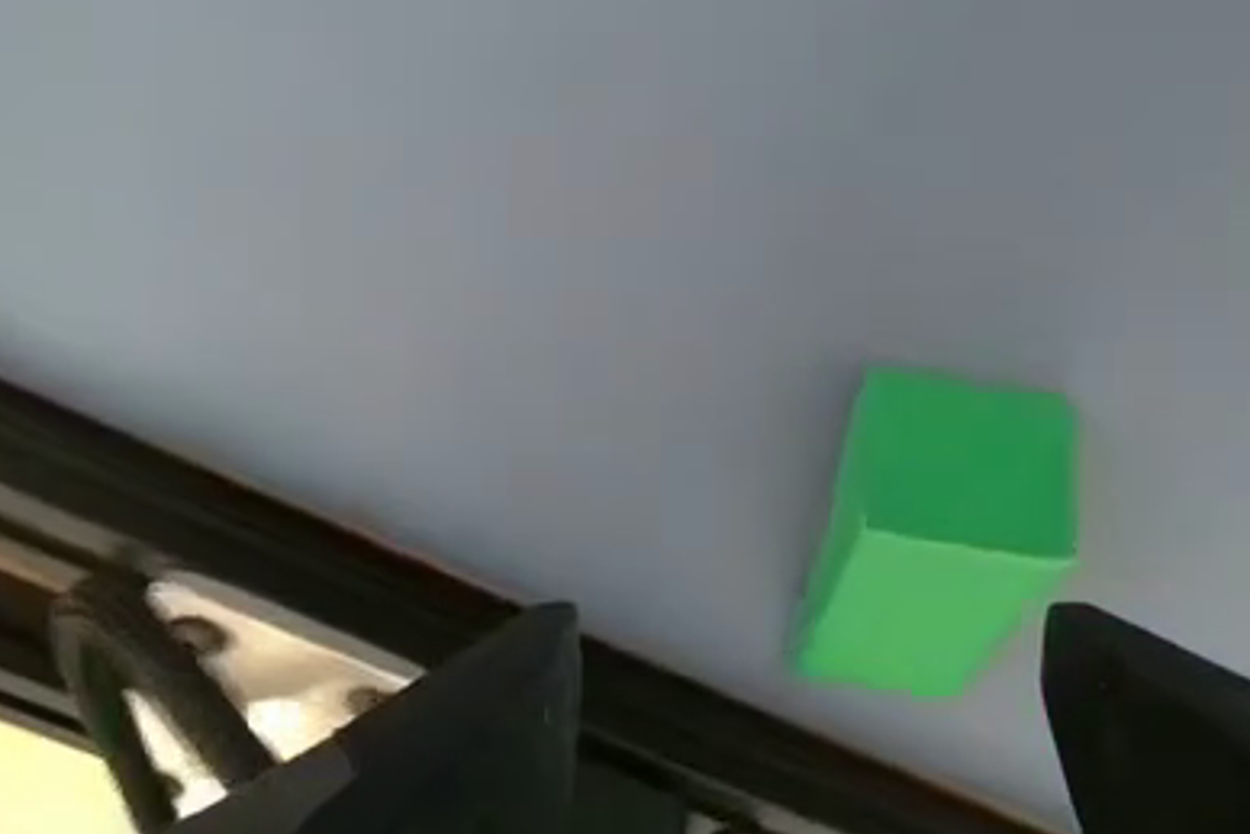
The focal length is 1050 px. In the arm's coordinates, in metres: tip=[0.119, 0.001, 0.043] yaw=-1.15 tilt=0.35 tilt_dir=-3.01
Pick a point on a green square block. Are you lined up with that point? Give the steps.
Green square block: at (951, 532)
Going straight down, the gripper lands at: (829, 362)
Offset right in the picture ≈ 0.018 m
Offset up in the picture ≈ -0.012 m
Picture right, in the arm's axes = (cos(yaw), sin(yaw)) = (cos(-1.15), sin(-1.15)) = (0.408, -0.913)
Picture up, in the arm's axes = (-sin(yaw), cos(yaw)) = (0.913, 0.408)
Move = offset right × picture right + offset up × picture up = 0.018 × (0.408, -0.913) + (-0.012) × (0.913, 0.408) = (-0.004, -0.021) m
New position = tip + move = (0.119, 0.001) + (-0.004, -0.021) = (0.115, -0.020) m
Distance to move = √((-0.004)² + (-0.021)²) = 0.021 m
Lined up (within 0.02 m)? 0.021 ≥ 0.02, so no
